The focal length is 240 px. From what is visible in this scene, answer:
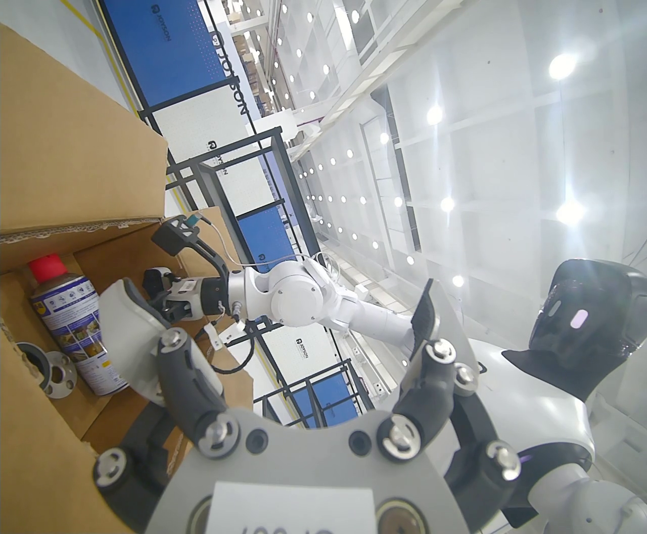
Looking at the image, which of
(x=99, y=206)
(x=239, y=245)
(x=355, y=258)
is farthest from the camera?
(x=355, y=258)

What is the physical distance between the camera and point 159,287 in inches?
14.88

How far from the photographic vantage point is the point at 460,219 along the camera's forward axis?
5.143 m

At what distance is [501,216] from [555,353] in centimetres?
517.7

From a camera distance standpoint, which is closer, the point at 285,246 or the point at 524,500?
the point at 524,500

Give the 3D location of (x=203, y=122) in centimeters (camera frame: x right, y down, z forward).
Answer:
(-114.5, -162.3, 256.7)

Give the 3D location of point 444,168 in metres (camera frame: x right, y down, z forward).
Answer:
(2.934, -2.229, 5.149)

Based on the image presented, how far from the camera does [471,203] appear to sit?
189.48 inches

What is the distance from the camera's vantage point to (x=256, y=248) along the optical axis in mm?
3142

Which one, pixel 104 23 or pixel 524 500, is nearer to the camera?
pixel 524 500

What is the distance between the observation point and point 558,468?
30.2cm

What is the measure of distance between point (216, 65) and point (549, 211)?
5.231 metres

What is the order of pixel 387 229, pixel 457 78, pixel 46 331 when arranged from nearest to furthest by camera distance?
pixel 46 331, pixel 457 78, pixel 387 229

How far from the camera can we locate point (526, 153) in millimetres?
3684

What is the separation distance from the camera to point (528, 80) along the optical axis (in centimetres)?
318.8

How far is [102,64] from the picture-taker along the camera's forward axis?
1.941 m

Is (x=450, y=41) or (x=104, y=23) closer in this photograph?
(x=104, y=23)

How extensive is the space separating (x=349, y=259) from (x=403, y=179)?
3.373 metres

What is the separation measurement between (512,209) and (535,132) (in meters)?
1.267

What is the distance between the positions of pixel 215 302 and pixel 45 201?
0.684 ft

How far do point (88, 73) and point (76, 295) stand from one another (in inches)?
99.56

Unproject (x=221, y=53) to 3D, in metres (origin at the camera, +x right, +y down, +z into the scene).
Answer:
(-0.966, -2.391, 2.518)

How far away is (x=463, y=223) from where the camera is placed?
5.106m
